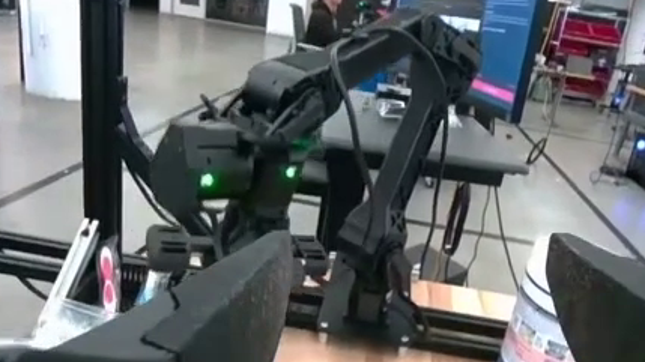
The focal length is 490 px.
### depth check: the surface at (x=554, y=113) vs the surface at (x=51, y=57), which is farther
In terms of distance to the camera, between the surface at (x=554, y=113) and the surface at (x=51, y=57) the larger belongs to the surface at (x=554, y=113).

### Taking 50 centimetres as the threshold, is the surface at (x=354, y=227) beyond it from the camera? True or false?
True

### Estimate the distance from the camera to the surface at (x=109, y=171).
The surface at (x=109, y=171) sits 62.9 centimetres from the camera.

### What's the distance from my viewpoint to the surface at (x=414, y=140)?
The distance between the lens and the surface at (x=414, y=140) is 59.3 centimetres.

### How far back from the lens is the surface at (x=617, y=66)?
The depth at the surface at (x=617, y=66) is 486.4 centimetres.

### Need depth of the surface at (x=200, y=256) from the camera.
The surface at (x=200, y=256) lies at roughly 47.4 centimetres from the camera.

